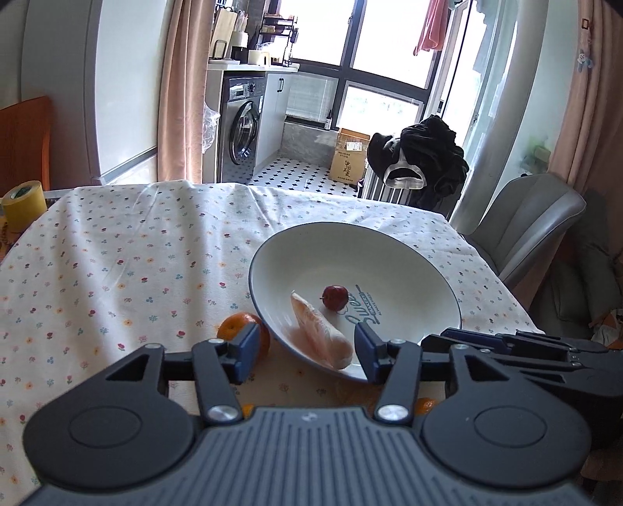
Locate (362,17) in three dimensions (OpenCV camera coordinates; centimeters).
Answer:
(48.8, -216.8, 187.7)

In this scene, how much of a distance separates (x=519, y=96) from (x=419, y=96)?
1.632 meters

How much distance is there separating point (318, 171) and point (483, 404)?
8.838 ft

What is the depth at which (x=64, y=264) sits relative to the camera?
0.789ft

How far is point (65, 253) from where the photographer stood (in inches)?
9.92

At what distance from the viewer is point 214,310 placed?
0.245 m

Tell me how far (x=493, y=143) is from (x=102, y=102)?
4.828ft

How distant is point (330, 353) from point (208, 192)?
31.6cm

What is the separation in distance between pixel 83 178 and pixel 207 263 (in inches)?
32.25

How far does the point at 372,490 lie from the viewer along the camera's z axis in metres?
0.037

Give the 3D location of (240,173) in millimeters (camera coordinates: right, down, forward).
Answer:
(-463, -591, 1872)

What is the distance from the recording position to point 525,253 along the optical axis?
29.47 inches

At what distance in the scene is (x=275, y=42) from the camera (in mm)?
2077

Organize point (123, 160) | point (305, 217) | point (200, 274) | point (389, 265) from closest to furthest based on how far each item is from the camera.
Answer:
point (200, 274) < point (389, 265) < point (305, 217) < point (123, 160)

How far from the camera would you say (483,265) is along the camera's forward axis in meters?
0.410

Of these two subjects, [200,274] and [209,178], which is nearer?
[200,274]

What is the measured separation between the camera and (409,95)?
88.28 inches

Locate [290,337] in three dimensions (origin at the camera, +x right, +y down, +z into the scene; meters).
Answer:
(-0.013, 0.057, 0.207)

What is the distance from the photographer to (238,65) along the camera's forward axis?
4.174ft

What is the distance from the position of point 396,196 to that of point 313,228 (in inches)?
40.08

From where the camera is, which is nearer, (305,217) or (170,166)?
(305,217)

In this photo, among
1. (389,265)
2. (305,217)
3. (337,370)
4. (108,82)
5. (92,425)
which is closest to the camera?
(92,425)

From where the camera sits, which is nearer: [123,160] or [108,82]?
[108,82]
